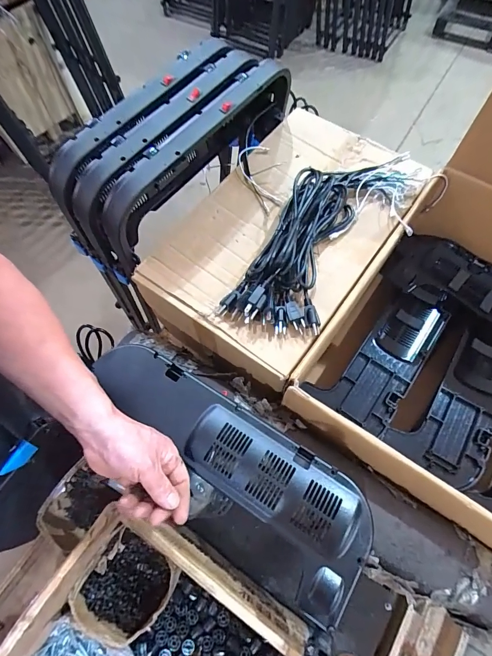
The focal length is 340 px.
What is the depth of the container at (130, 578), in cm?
58.4
